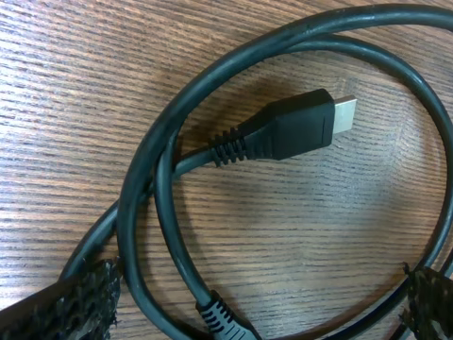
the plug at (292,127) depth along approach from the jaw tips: 2.2 cm
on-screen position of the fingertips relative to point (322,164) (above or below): below
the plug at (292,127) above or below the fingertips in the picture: above
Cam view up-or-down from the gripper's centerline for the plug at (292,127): up
